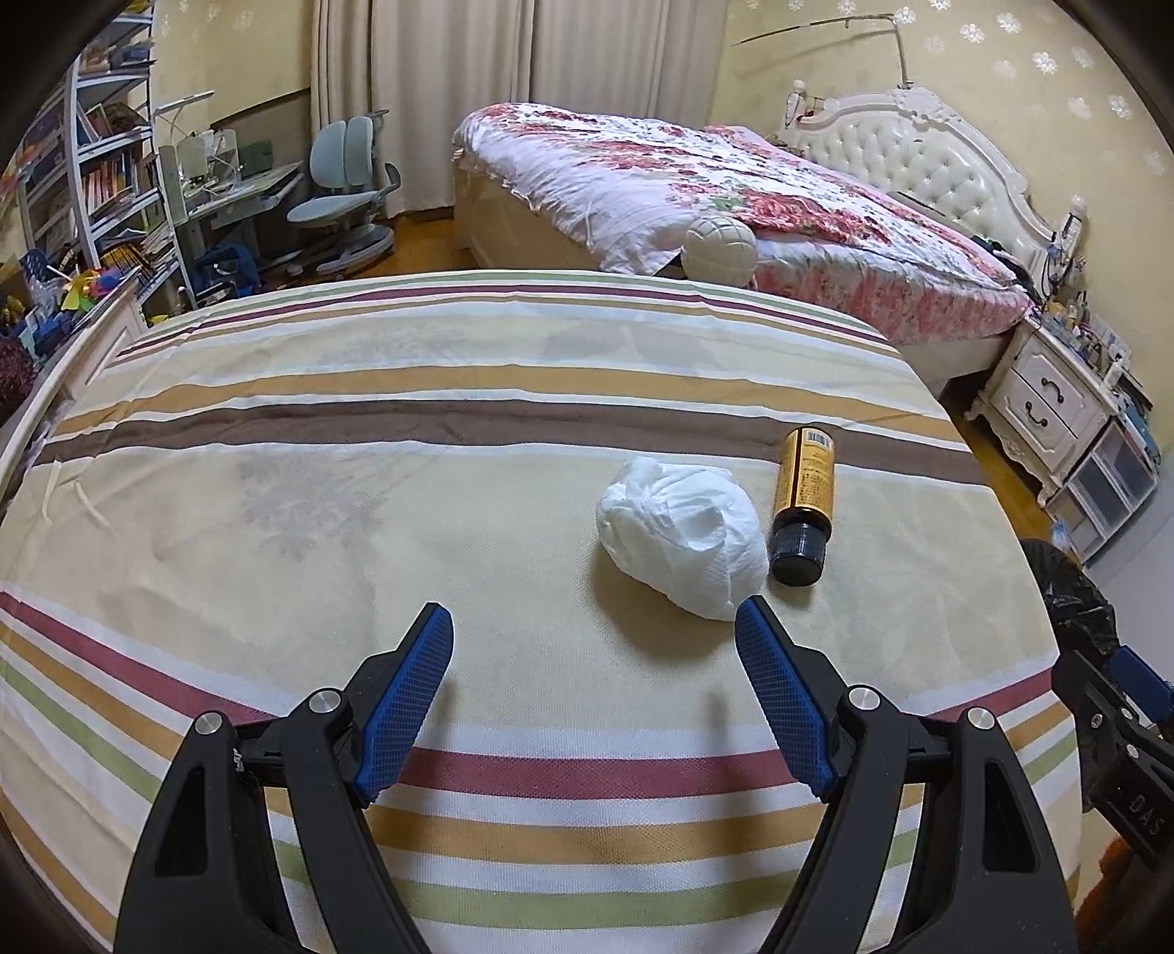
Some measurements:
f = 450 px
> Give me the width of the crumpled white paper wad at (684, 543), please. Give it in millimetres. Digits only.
56
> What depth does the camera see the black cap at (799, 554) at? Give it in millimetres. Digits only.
141
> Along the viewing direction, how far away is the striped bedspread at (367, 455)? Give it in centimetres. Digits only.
17.7
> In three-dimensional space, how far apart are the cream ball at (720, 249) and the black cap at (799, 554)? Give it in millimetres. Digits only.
419
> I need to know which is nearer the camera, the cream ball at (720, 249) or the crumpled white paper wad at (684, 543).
crumpled white paper wad
